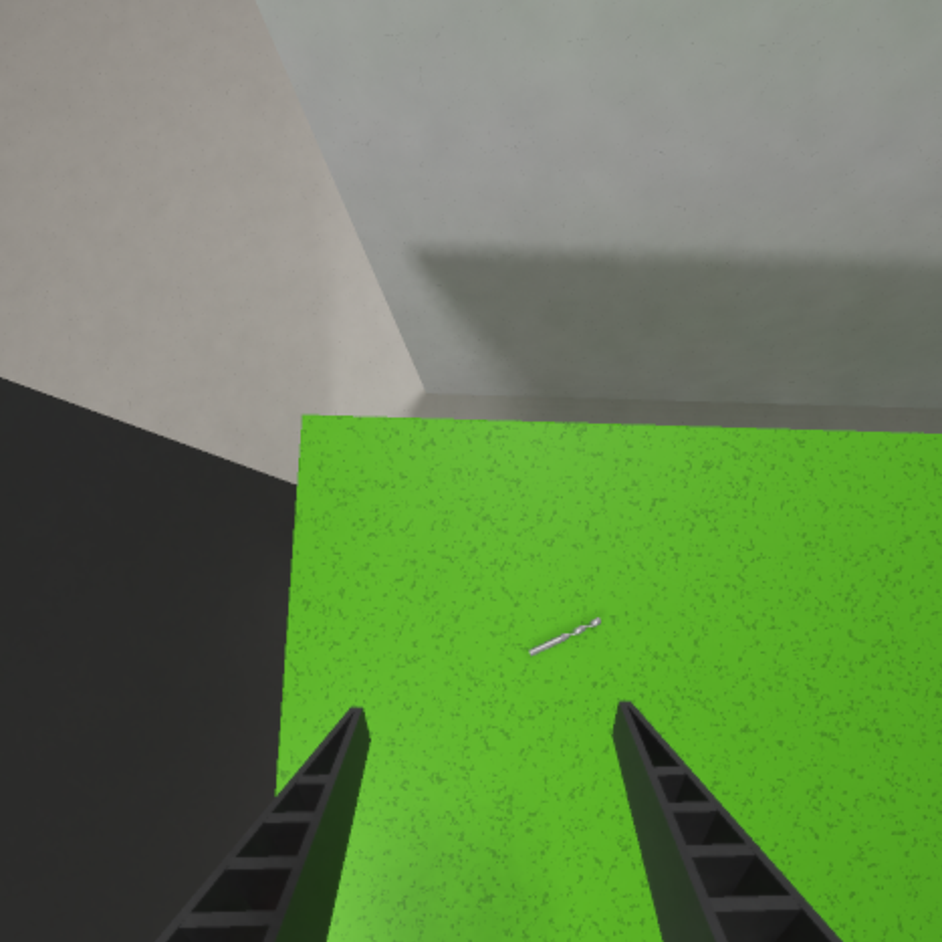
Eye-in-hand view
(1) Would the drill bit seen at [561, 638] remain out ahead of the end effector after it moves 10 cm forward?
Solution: yep
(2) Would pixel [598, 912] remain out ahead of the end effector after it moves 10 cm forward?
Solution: nope
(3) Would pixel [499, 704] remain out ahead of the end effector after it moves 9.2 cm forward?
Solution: yep
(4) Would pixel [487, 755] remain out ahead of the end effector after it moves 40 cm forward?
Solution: nope
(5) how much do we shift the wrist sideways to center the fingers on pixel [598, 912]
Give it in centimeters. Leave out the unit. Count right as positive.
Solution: +9.4
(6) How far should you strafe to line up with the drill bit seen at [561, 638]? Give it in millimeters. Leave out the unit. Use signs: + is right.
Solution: +67
